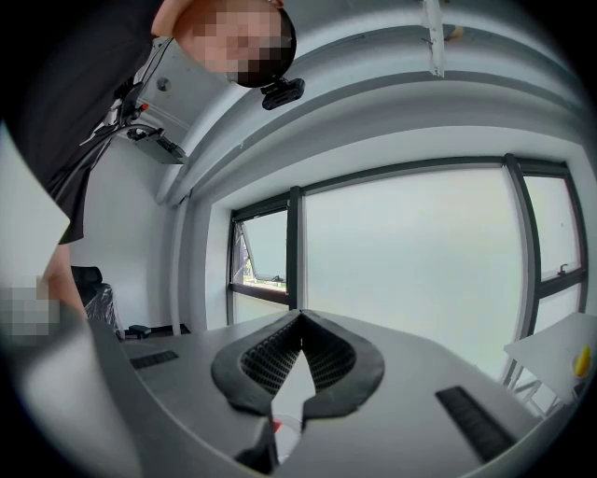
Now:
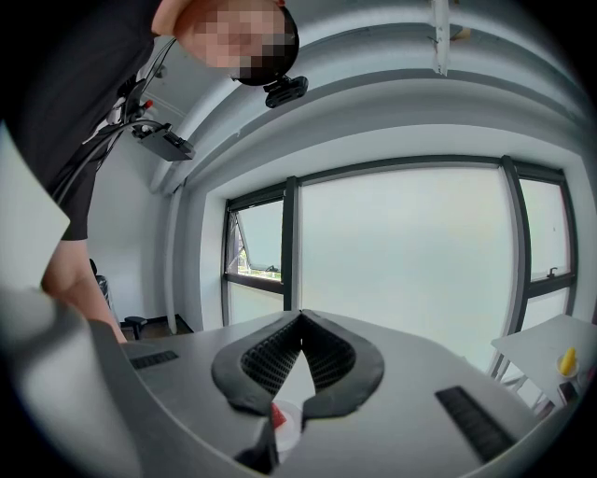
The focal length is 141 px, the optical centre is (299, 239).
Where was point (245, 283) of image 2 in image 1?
[250, 293]
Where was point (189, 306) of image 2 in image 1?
[195, 316]
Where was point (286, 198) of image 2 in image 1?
[290, 208]
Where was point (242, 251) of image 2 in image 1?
[247, 261]
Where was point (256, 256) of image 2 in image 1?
[262, 266]
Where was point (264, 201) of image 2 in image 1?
[268, 211]
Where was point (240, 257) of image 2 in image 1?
[245, 267]
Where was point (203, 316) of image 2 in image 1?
[208, 325]
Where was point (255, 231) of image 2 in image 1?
[260, 241]
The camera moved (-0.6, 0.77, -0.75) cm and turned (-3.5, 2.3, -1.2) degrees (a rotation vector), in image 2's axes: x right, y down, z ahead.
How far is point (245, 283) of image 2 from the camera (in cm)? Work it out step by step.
Same point in image 1: (250, 293)
Lens distortion: small
Corrected for the turn = (250, 293) rotated by (3.5, -2.3, 1.2) degrees = (244, 283)
Shift in x = 244 - 245 = -1 px, too small to triangulate
Estimated depth ≈ 128.8 cm
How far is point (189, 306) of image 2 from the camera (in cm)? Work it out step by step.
Same point in image 1: (195, 316)
Lens distortion: too large to triangulate
Estimated depth ≈ 143.1 cm
